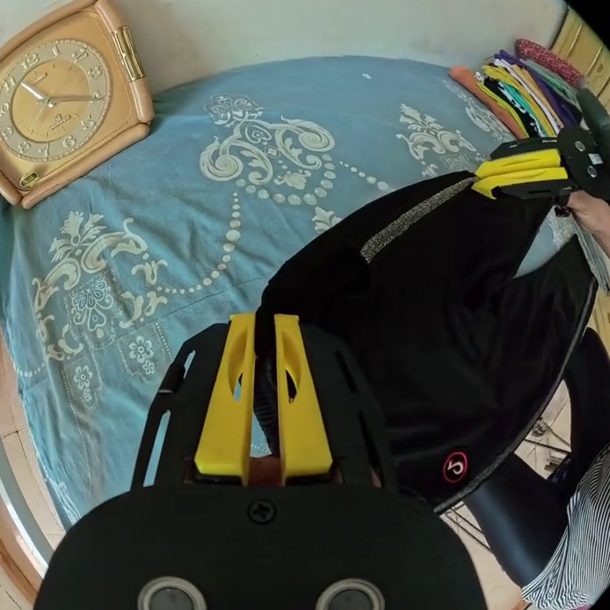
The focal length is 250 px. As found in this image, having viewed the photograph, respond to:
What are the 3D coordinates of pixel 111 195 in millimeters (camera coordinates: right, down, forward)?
(-336, -208, 332)

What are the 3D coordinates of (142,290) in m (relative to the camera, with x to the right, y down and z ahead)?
(-0.231, -0.025, 0.307)

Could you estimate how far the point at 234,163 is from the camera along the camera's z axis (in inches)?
14.77

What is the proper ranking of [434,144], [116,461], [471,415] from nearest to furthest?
1. [116,461]
2. [471,415]
3. [434,144]

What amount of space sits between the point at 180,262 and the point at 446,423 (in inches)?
17.40

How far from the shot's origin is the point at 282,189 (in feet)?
1.226

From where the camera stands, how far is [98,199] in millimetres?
327

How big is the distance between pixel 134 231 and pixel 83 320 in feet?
0.536

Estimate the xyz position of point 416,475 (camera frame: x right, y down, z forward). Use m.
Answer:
(0.162, 0.224, 0.273)

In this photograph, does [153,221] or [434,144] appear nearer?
[153,221]

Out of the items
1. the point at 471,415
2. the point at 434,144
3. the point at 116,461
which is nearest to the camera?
the point at 116,461

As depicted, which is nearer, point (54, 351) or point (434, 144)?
point (54, 351)

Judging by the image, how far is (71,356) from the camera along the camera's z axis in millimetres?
263

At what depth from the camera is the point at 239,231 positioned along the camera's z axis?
1.137 ft

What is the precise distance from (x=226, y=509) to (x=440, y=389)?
1.138 feet

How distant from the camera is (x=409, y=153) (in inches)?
17.22

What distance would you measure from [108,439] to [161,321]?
0.650 ft

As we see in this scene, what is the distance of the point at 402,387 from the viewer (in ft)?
1.002

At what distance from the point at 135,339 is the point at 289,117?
19.25 inches

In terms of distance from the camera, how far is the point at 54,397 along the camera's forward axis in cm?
23.6

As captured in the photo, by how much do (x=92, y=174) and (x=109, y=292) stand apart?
28.2 cm

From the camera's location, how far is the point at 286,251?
34.9 cm
